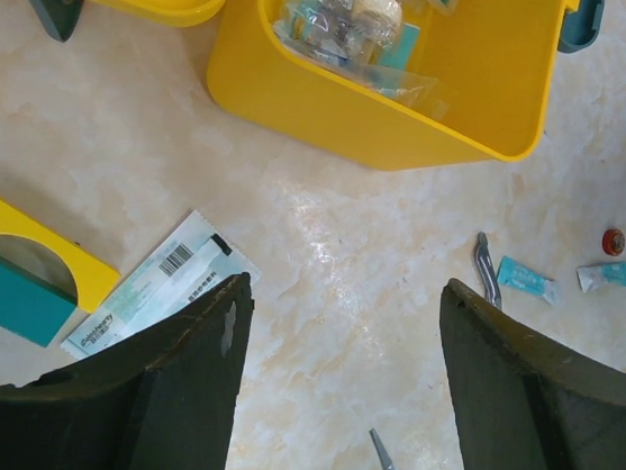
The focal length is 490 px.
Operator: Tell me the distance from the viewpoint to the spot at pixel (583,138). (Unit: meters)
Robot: 0.437 m.
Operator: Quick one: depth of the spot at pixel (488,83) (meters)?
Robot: 0.274 m.
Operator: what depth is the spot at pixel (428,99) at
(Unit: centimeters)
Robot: 29.5 cm.
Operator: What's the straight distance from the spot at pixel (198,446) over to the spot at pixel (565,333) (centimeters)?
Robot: 42.4 cm.
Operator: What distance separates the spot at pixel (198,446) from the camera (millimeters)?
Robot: 99 mm.
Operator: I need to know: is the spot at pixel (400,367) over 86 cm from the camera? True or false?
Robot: False.
